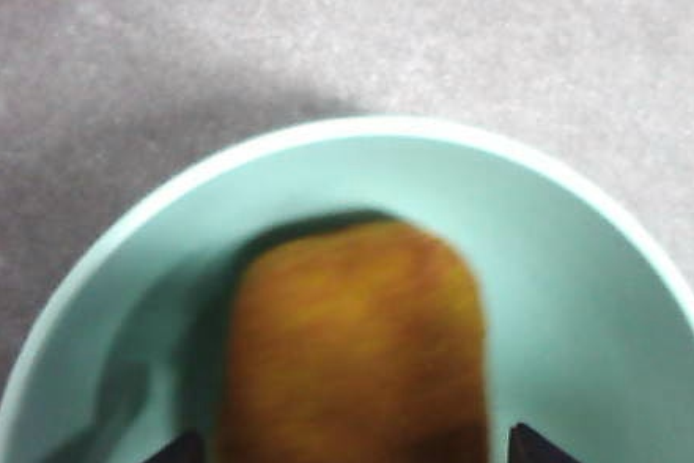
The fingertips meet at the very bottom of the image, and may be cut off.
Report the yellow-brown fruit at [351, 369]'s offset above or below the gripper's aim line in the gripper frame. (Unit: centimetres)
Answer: up by 1.4 cm
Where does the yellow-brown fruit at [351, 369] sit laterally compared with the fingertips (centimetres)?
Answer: left by 0.2 cm
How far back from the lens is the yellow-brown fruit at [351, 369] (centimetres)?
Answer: approx. 12.0 cm
